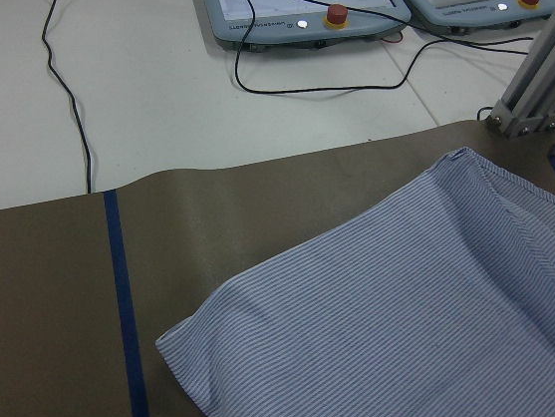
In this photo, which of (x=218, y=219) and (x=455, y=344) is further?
(x=218, y=219)

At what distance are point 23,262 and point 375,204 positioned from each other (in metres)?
0.28

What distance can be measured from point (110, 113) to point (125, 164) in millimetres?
89

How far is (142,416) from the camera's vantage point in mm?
283

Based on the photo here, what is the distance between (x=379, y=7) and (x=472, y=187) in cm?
42.1

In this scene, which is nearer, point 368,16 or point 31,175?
point 31,175

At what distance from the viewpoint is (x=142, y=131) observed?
0.57 meters

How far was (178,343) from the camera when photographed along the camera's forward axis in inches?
11.22

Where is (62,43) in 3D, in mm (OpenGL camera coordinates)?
(-302, 231, -652)

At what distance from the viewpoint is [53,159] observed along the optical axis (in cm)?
53.0

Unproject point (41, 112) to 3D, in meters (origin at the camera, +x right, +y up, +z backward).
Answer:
(-0.292, 0.119, -0.572)

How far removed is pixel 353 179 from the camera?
41.0cm

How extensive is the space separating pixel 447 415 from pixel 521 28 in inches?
27.04

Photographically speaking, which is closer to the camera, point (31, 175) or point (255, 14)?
point (31, 175)

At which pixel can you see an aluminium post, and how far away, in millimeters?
[540,92], 410 millimeters

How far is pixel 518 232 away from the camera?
375 millimetres

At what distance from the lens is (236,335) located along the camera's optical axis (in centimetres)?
29.2

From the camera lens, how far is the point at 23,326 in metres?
0.31
